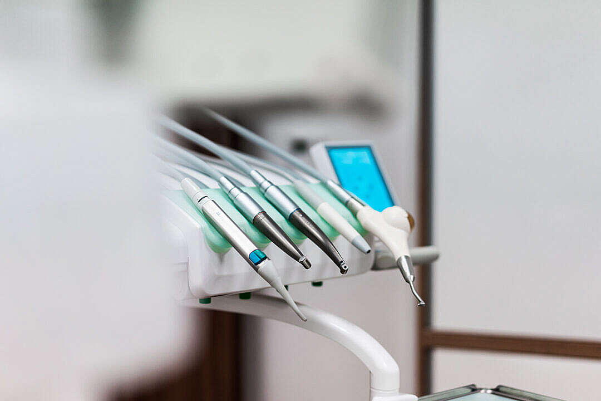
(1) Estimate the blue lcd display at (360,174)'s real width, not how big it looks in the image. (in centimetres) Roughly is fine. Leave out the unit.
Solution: 6
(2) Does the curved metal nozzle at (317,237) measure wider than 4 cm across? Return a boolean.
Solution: False
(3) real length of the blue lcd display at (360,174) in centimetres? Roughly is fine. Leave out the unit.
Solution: 12
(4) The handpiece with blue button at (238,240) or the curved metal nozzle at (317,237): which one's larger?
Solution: handpiece with blue button
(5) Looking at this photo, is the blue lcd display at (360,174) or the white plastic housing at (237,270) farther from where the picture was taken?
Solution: blue lcd display
